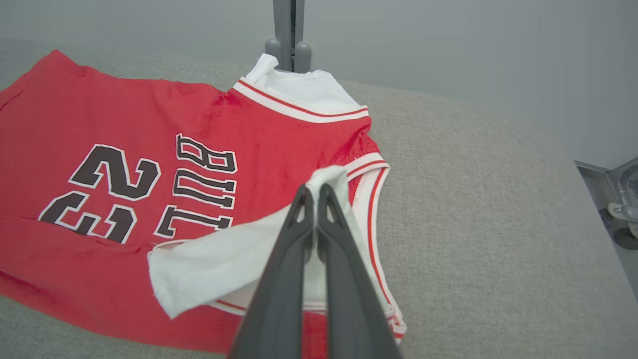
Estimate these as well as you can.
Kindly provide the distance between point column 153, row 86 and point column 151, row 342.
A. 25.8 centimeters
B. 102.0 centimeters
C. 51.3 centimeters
A
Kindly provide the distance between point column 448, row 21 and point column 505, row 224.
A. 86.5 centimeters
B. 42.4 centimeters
B
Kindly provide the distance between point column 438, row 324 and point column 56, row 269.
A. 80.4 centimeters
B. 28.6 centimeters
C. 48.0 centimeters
B
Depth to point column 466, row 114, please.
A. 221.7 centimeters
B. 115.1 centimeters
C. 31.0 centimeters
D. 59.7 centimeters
C
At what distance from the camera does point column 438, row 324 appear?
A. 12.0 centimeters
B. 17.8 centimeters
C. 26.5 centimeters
B
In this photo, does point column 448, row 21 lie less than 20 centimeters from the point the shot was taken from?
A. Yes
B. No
B
